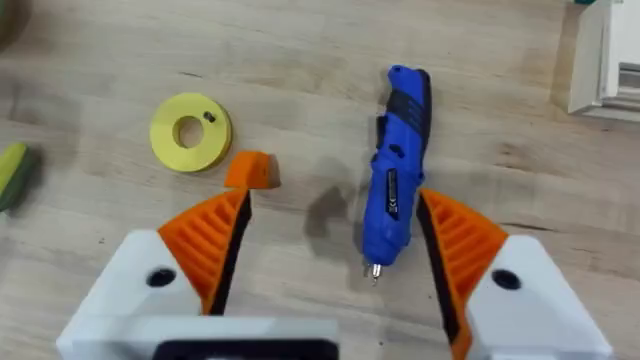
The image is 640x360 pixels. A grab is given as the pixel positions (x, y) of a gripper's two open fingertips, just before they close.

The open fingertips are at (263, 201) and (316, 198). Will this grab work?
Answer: No

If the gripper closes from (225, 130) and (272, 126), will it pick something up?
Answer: No

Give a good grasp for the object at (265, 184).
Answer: [[224, 170], [271, 169]]

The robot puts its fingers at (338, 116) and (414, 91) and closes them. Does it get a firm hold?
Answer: No

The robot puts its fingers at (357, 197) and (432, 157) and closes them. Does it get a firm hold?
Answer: Yes

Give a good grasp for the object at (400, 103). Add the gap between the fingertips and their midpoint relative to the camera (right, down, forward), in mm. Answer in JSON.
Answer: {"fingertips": [[360, 162], [433, 171]], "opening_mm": 78, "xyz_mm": [76, -7, 387]}

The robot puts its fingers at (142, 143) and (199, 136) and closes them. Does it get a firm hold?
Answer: Yes

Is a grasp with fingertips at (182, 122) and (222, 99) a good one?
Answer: No

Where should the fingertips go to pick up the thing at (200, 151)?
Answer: [[193, 132], [210, 89]]

